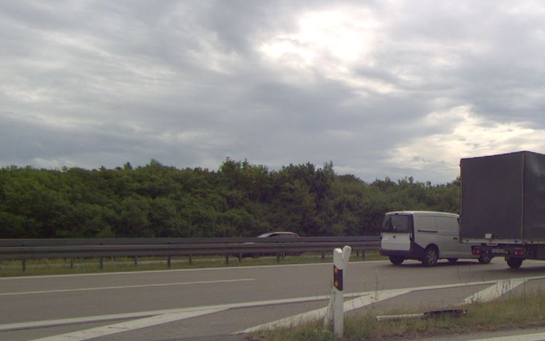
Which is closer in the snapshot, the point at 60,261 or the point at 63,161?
the point at 60,261

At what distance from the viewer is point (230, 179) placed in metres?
44.8

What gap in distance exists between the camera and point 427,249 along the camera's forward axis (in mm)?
18334

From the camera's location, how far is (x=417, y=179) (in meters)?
16.1

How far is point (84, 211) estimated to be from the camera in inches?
1379

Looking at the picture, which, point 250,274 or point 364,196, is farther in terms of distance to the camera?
point 364,196

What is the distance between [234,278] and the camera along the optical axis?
13184 mm

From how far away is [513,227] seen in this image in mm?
14727

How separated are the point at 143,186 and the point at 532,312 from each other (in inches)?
1409

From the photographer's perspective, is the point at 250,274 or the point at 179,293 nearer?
the point at 179,293

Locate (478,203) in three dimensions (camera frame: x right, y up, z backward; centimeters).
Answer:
(533, -80, -1408)

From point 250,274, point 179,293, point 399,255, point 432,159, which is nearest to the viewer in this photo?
point 179,293

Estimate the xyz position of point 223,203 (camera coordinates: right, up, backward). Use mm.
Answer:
(-3408, -2263, -41543)

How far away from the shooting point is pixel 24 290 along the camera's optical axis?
11133 mm

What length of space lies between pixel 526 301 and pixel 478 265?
845 cm

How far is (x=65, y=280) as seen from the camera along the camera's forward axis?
13.1 m

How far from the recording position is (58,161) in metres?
39.9

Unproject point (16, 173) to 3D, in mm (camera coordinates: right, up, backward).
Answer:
(-14833, -271, -36252)

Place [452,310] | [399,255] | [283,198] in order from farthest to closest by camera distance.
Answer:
[283,198]
[399,255]
[452,310]

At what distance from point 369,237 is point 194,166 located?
28.7 meters

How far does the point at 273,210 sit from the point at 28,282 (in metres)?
30.1

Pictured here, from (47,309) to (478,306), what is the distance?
6.37 meters

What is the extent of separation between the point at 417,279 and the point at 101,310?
704cm
